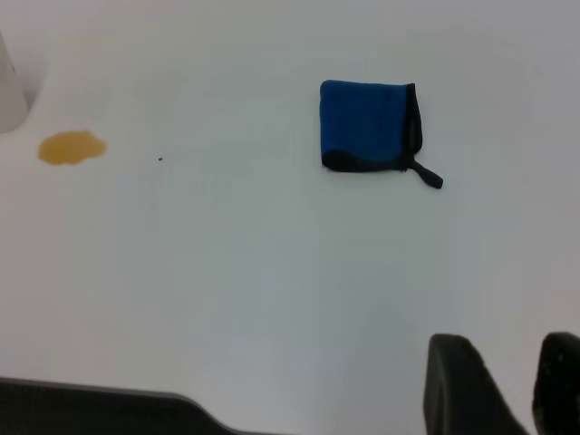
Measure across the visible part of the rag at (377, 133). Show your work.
True size ≈ 11.0 cm
Edge pixels: (320, 131), (421, 136)
Size in the image = √((421 − 320)² + (136 − 131)²) = 101 px
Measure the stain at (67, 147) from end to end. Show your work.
True size ≈ 7.1 cm
Edge pixels: (39, 147), (106, 147)
Size in the image = 106 − 39 = 67 px
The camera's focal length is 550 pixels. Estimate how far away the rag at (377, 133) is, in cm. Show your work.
Distance = focal length × true size / size in the image = 550 × 11.0 / 101 = 59.9 cm
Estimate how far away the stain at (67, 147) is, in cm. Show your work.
Distance = focal length × true size / size in the image = 550 × 7.1 / 67 = 58.3 cm
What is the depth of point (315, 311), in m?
0.501
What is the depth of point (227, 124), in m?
0.616
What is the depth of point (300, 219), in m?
0.552
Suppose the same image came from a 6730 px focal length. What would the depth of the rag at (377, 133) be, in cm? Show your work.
Distance = focal length × true size / size in the image = 6730 × 11.0 / 101 = 733.0 cm
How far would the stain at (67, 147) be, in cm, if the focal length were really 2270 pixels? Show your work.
Distance = focal length × true size / size in the image = 2270 × 7.1 / 67 = 240.6 cm
